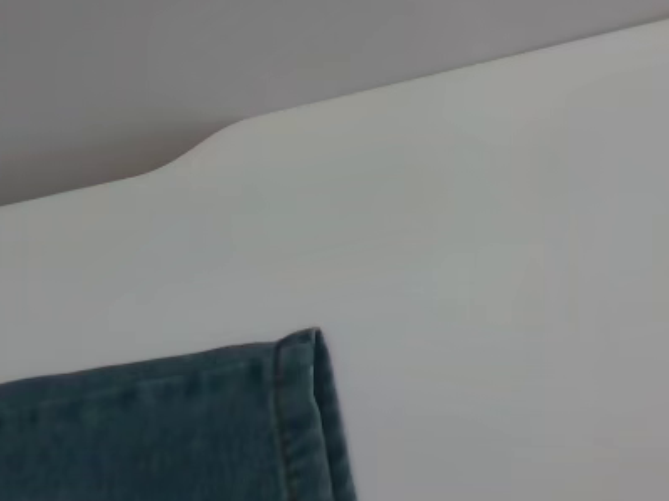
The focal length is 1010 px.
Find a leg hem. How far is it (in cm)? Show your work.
Pixel: (304, 454)
Endpoints: (283, 467), (348, 457)
Apparent size = sqrt((348 - 283)^2 + (467 - 457)^2) = 66 px
Physical size ≈ 2.5 cm
Depth = focal length * physical size / apparent size = 1010 * 2.5 / 66 = 38.3 cm
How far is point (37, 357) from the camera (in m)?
0.461
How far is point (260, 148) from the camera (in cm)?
50.3
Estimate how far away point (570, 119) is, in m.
0.448
